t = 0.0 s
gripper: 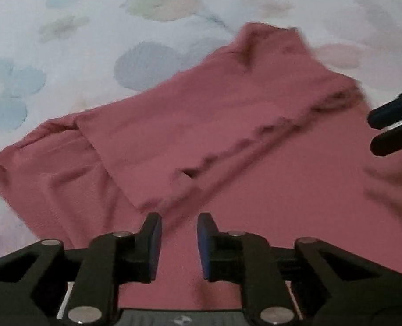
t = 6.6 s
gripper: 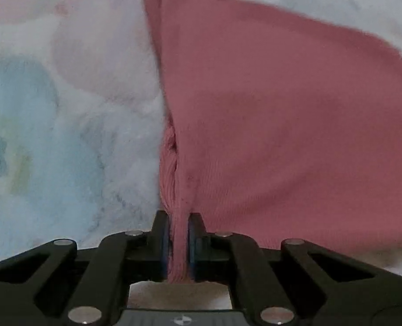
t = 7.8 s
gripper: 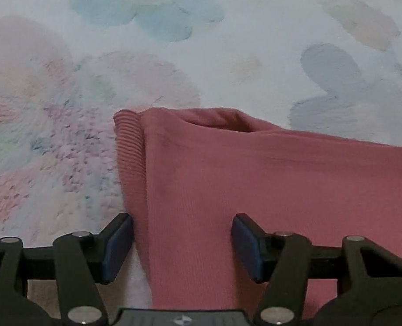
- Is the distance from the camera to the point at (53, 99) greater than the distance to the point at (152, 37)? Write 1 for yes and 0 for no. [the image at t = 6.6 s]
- 0
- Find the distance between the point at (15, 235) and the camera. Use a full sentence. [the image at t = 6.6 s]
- The point at (15, 235) sits 142 millimetres from the camera.
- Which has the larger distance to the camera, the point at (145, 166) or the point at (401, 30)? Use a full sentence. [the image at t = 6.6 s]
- Given the point at (145, 166) and the point at (401, 30), the farther one from the lens is the point at (401, 30).
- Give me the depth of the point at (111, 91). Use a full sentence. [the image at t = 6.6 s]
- From where the picture was taken, the point at (111, 91) is about 219 millimetres away.
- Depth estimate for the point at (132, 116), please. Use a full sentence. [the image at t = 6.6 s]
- The range from the camera to the point at (132, 116) is 217 millimetres.
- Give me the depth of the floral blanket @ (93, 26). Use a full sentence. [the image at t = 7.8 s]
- The distance between the lens and the floral blanket @ (93, 26) is 248 millimetres.
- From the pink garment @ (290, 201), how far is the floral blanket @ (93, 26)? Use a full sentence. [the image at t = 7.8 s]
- Between the pink garment @ (290, 201) and the floral blanket @ (93, 26), the distance is 208 millimetres.
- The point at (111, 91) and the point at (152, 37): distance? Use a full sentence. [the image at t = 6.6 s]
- distance from the point at (111, 91) to the point at (152, 37) is roughly 69 millimetres
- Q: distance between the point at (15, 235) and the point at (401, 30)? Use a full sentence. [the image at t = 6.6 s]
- The distance from the point at (15, 235) to the point at (401, 30) is 643 millimetres.
